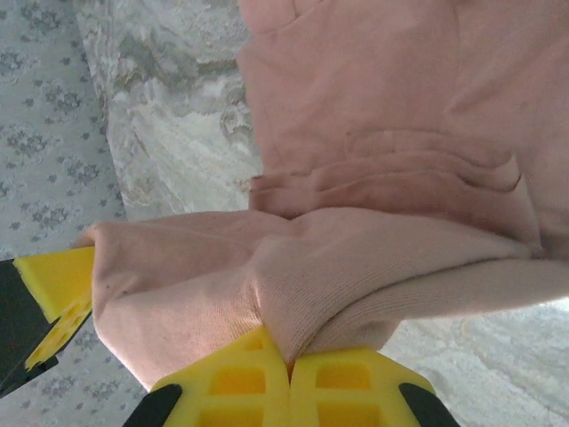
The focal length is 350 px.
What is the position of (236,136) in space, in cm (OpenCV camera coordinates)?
(-4.6, -7.3, 32.9)

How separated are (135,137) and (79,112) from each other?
0.537 ft

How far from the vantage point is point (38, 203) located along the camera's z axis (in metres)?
0.532

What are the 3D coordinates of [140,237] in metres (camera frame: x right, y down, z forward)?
(-0.071, 0.011, 0.169)

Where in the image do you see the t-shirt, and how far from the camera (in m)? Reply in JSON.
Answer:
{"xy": [382, 133], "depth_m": 0.221}

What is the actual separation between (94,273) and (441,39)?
21.5 cm

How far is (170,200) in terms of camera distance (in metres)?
0.458

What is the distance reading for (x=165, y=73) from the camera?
37.9 cm

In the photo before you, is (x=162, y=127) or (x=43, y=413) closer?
(x=162, y=127)

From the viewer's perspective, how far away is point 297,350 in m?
0.075

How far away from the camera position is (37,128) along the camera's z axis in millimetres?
519

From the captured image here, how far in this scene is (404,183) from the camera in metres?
0.211

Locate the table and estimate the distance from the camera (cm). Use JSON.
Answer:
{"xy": [169, 107], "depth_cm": 39.3}

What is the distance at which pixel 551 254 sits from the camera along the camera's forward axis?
0.173 m

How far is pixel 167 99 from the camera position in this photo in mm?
392

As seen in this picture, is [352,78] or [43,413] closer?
[352,78]

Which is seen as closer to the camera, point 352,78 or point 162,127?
point 352,78
